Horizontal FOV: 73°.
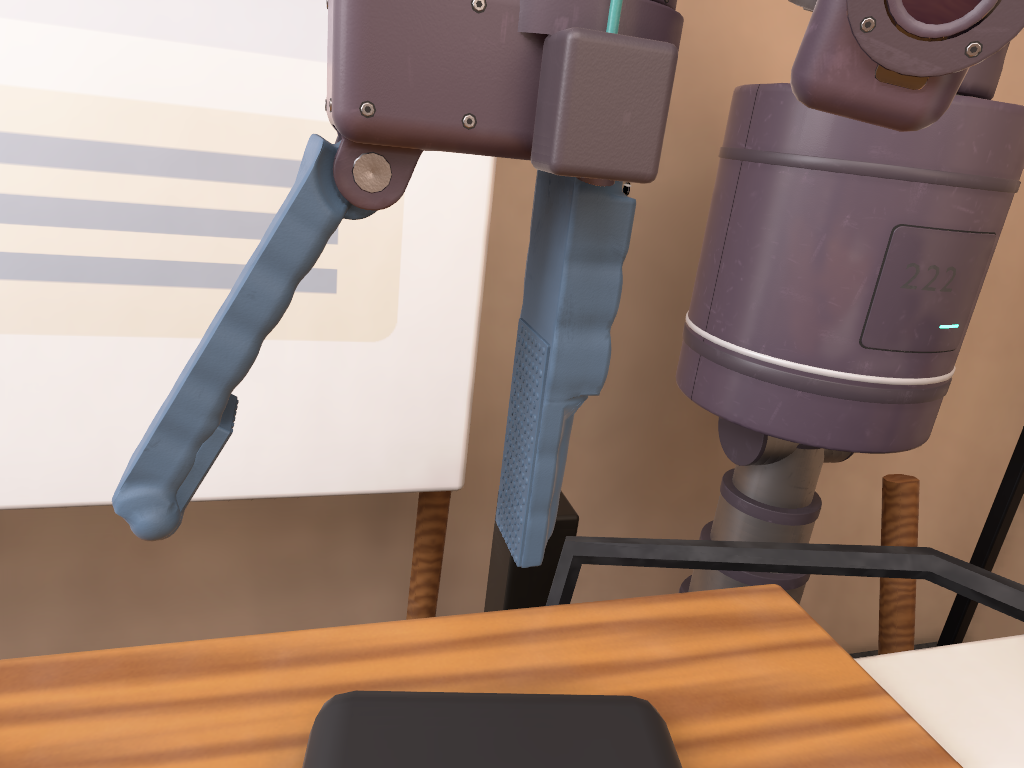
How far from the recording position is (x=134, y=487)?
0.700 feet

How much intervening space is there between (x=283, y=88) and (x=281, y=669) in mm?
468

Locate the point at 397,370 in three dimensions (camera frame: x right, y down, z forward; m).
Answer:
(-0.115, -0.014, 0.695)

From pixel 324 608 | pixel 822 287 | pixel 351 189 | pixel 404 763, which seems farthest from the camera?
pixel 324 608

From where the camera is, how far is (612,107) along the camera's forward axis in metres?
0.181

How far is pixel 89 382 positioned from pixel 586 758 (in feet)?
1.852

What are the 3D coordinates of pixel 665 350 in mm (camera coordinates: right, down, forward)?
(248, -54, 1121)

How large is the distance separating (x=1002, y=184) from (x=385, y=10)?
0.668 metres

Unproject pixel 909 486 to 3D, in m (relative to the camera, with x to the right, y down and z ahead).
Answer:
(0.596, 0.154, 1.041)

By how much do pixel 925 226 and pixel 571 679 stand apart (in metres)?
0.540

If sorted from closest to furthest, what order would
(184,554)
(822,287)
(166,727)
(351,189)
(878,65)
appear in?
(878,65)
(351,189)
(166,727)
(822,287)
(184,554)

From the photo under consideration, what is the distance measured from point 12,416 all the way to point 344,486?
0.980 feet

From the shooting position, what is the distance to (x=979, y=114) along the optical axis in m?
0.597

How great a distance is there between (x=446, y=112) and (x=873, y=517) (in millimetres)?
1466

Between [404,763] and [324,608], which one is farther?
[324,608]

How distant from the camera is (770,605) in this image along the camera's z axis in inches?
15.61

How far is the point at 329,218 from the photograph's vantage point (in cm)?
20.0

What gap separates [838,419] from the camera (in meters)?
0.696

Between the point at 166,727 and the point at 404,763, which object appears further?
the point at 166,727

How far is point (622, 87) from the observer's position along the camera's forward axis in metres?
0.180

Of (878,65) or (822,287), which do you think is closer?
(878,65)

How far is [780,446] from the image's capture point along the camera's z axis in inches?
31.62

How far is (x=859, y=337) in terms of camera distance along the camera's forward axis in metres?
0.666
